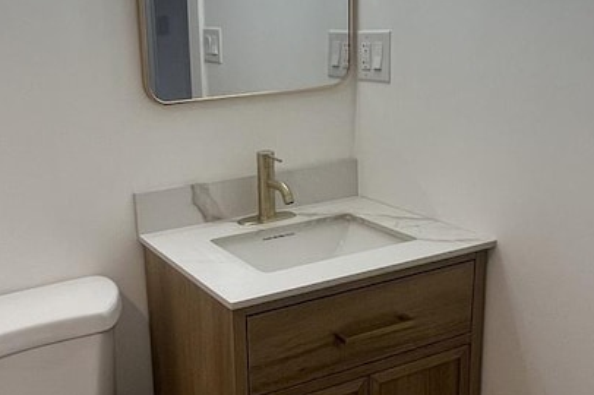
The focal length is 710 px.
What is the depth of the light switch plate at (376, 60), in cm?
181.2
